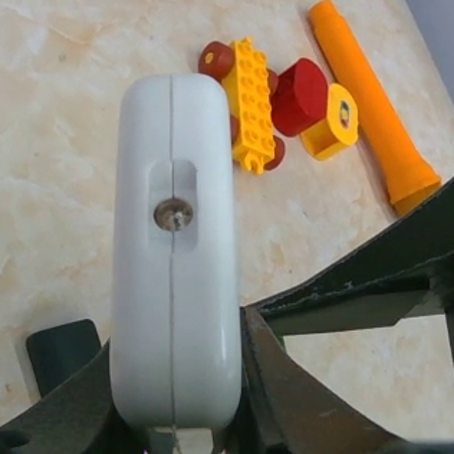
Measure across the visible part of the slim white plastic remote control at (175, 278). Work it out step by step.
Physical span ~ 1.8 cm
Edge pixels: (112, 278), (237, 278)
Span in pixels = 237 - 112 = 125 px
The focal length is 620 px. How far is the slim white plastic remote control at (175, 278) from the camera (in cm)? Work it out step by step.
Distance from the camera = focal length * physical span / span in pixels = 620 * 1.8 / 125 = 8.9 cm
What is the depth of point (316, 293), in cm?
18.2
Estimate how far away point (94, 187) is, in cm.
37.9
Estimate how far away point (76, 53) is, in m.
0.41
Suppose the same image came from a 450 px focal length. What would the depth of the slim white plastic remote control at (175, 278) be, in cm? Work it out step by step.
Distance from the camera = focal length * physical span / span in pixels = 450 * 1.8 / 125 = 6.5 cm
